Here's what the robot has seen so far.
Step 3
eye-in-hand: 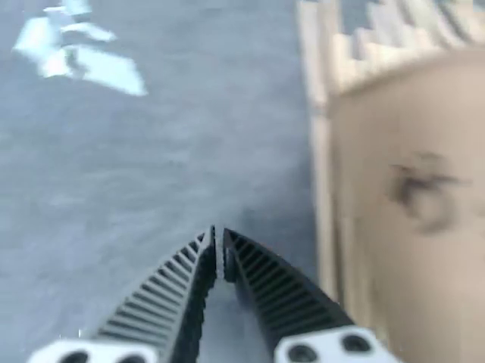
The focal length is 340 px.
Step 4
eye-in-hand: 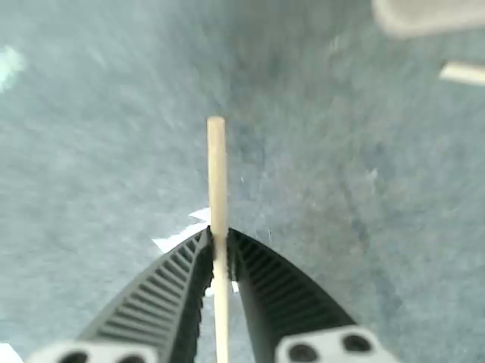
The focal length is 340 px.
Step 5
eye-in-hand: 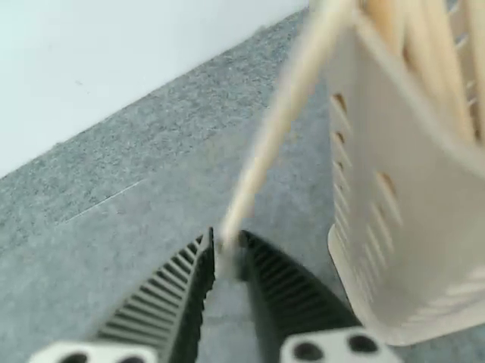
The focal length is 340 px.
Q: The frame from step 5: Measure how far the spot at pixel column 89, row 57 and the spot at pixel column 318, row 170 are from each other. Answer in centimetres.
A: 20.3
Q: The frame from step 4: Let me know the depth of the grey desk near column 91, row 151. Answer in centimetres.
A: 19.9
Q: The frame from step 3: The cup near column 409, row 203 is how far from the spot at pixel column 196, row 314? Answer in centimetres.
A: 7.0
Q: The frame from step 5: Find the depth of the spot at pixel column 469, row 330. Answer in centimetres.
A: 16.7
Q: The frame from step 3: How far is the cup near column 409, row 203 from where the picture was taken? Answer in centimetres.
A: 10.1
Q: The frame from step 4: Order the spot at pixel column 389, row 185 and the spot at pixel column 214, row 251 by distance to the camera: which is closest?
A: spot at pixel column 214, row 251
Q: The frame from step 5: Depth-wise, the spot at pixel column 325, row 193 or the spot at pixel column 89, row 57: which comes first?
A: spot at pixel column 325, row 193
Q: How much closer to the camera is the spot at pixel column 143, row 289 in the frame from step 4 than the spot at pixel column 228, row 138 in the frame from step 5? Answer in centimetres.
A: 17.5
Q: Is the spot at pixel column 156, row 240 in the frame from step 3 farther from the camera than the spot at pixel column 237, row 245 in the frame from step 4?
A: Yes
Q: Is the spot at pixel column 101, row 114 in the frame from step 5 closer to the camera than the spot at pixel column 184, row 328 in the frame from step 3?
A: No
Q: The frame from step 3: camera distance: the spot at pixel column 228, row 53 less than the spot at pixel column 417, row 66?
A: No
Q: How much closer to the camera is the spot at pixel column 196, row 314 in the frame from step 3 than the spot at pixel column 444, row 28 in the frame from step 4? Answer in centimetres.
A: 7.6
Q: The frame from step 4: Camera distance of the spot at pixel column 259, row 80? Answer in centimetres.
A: 18.5
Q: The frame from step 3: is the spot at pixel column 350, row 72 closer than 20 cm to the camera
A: Yes
